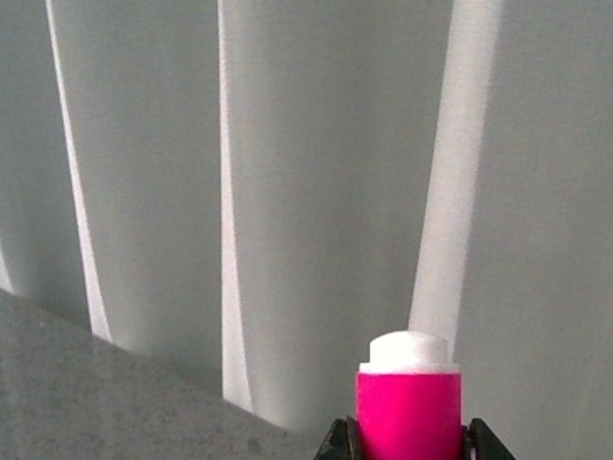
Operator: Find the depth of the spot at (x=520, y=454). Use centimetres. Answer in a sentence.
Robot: Relative to the camera, the spot at (x=520, y=454) sits at a depth of 37.9 cm.
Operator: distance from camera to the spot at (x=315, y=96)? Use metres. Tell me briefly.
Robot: The depth of the spot at (x=315, y=96) is 0.381 m.
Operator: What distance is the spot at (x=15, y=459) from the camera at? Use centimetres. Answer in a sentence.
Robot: From the lens, the spot at (x=15, y=459) is about 43.2 cm away.
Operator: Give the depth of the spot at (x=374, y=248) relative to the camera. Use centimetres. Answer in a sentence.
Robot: The range from the camera to the spot at (x=374, y=248) is 42.1 cm.
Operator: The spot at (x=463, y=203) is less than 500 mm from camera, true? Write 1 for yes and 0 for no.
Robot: 1
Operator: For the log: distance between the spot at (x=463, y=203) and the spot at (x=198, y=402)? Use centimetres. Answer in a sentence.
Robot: The direct distance between the spot at (x=463, y=203) and the spot at (x=198, y=402) works out to 28.1 cm.
